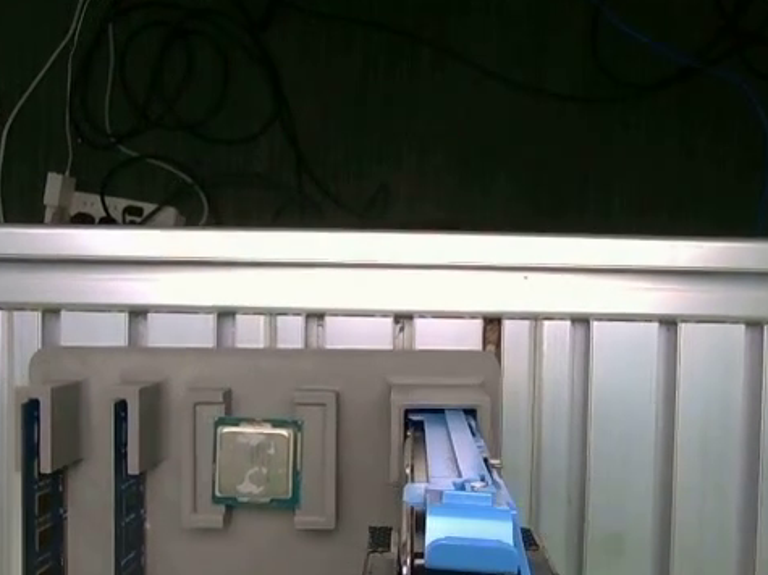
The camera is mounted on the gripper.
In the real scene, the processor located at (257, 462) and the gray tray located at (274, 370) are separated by 3.9 cm, point to point.
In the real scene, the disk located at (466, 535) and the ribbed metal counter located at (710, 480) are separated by 20.4 cm, point to point.
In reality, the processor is 3.5 cm wide.
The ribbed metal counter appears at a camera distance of 28.9 cm.
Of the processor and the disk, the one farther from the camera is the processor.
